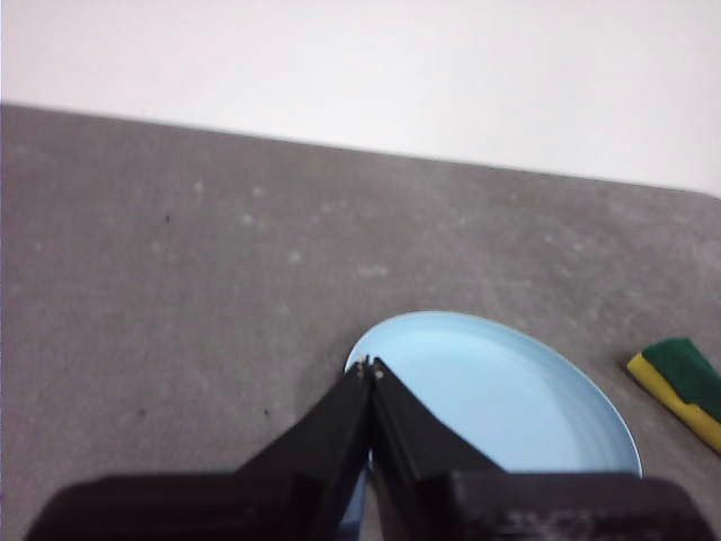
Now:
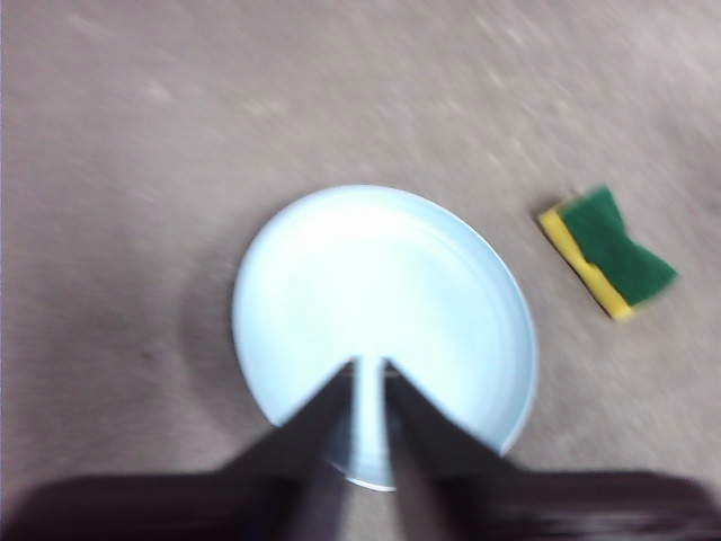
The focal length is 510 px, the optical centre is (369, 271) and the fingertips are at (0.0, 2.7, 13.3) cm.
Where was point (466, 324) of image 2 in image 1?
[562, 434]
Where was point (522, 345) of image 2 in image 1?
[626, 461]
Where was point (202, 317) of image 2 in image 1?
[314, 394]
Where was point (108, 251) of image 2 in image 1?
[249, 341]
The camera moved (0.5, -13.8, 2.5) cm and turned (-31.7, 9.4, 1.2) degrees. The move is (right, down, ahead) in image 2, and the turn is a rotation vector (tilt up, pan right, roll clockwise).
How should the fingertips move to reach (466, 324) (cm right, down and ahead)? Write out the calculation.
Same point in image 1: (562, 434)
Lens distortion: small
Corrected for the turn = (562, 434) rotated by (31.7, -9.4, -1.2) degrees = (467, 140)
Disparity in y = 140 − 324 = -184 px
Pixels from centre = 140 − 271 = -131 px
Depth = (focal length × move down − pixels from centre × move ahead) / disparity = (510 × (-13.8) − (-131) × 2.5) / (-184) = (-7038 − (-327.5)) / (-184) = -6710.5 / (-184) = 36.5 cm
Right of the camera = (x − centre x) × depth / focal length = (466 − 369) × 36.5 / 510 = 6.9 cm
Down from the camera = (y − centre y) × depth / focal length = (324 − 271) × 36.5 / 510 = 3.8 cm
From the fingertips = (right, down, depth) − fingertips = (6.9, 3.8, 36.5) − (0.0, 2.7, 13.3) = (6.9, 1.1, 23.2) cm
Is that point where the fingertips would close? no
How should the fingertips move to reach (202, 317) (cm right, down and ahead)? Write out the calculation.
Same point in image 1: (314, 394)
Lens distortion: small
Corrected for the turn = (314, 394) rotated by (31.7, -9.4, -1.2) degrees = (222, 105)
Disparity in y = 105 − 317 = -212 px
Pixels from centre = 105 − 271 = -166 px
Depth = (focal length × move down − pixels from centre × move ahead) / disparity = (510 × (-13.8) − (-166) × 2.5) / (-212) = (-7038 − (-415)) / (-212) = -6623 / (-212) = 31.2 cm
Right of the camera = (x − centre x) × depth / focal length = (202 − 369) × 31.2 / 510 = -10.2 cm
Down from the camera = (y − centre y) × depth / focal length = (317 − 271) × 31.2 / 510 = 2.8 cm
From the fingertips = (right, down, depth) − fingertips = (-10.2, 2.8, 31.2) − (0.0, 2.7, 13.3) = (-10.2, 0.1, 17.9) cm
Is that point where the fingertips would close? no
